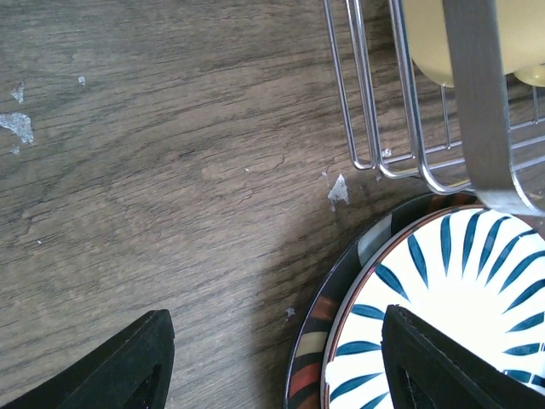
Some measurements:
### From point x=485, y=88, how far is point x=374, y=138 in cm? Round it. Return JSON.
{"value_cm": 6}

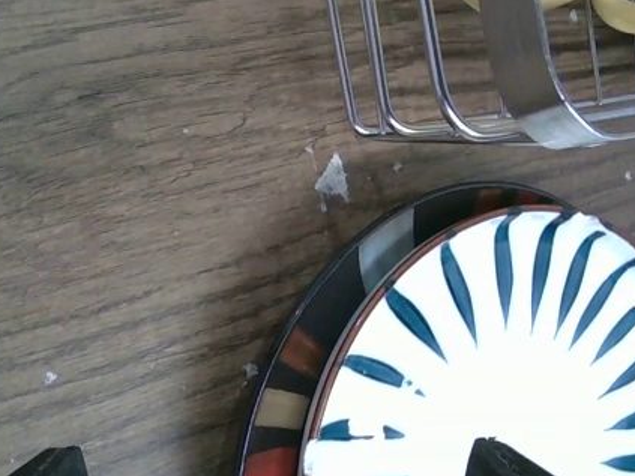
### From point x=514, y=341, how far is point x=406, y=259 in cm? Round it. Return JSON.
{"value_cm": 7}

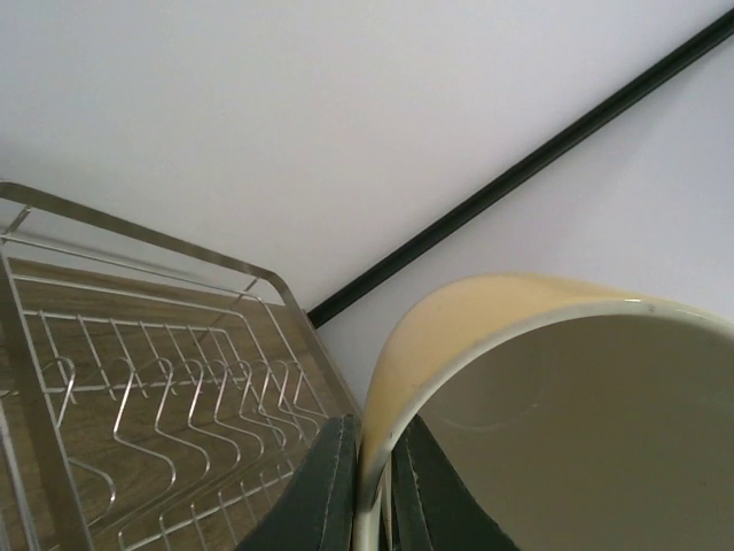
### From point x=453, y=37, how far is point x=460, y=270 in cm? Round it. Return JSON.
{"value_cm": 48}

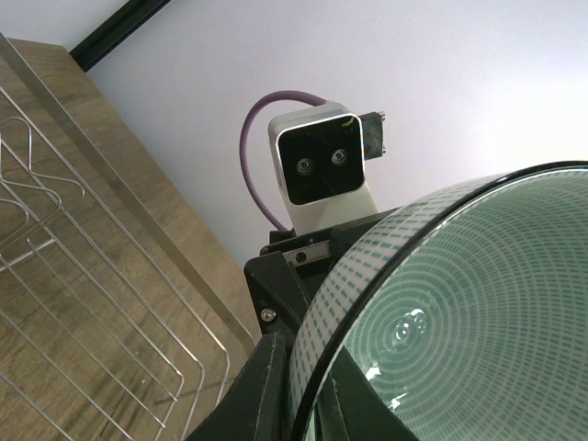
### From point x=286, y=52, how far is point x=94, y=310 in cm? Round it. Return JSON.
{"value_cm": 51}

